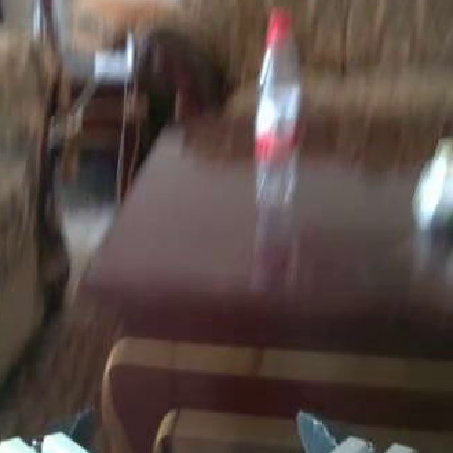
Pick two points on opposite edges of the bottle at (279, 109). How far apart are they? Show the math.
Physical size: about 6.2 cm
Edges: (258, 108), (300, 110)
Apparent size = sqrt((300 - 258)^2 + (110 - 108)^2) = 42 px
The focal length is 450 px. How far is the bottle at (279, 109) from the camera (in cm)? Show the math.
Distance = focal length * physical size / apparent size = 450 * 6.2 / 42 = 66.4 cm
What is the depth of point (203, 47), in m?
1.717
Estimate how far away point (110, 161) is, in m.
1.900
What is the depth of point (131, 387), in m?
0.618
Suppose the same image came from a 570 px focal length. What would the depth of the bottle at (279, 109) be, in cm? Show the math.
Distance = focal length * physical size / apparent size = 570 * 6.2 / 42 = 84.1 cm
